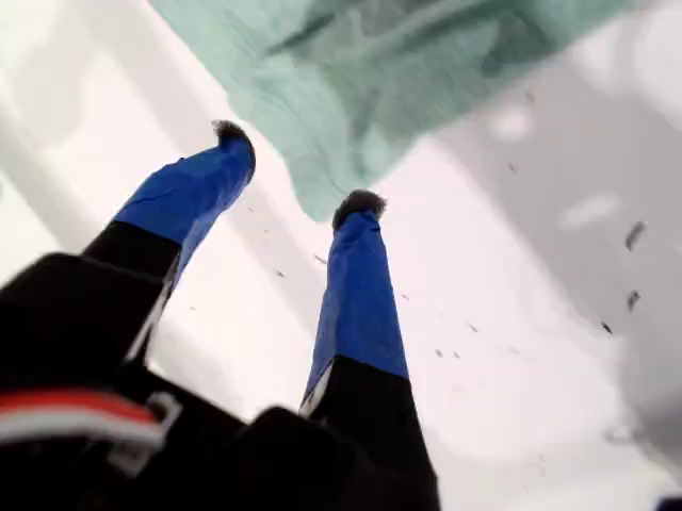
1. When you look at this photo, can you tell me which of the two, the spot at 232,362 or the spot at 663,219, is positioned farther away from the camera that took it?
The spot at 232,362
2. How far does the spot at 601,84 lie from the point of view of this shot (centimetres)? No need to be exact. Say it as you would aloud.
Seventeen centimetres
3. What's the camera's distance to the spot at 674,47 (centimetres)? No need to be exact. Say it as you would aloud.
Fifteen centimetres
4. Tell me the distance from the camera to the spot at 604,47. Use centimetres. No need to be exact. Say it as you would aloud.
Sixteen centimetres
5. Estimate how far from the lens the spot at 583,210 is. Use centimetres. No need to be exact. Say it as you would aloud.
Nineteen centimetres
6. Camera distance of the spot at 285,268 (centimetres)? No need to be exact. Say it as you would aloud.
Twenty-nine centimetres
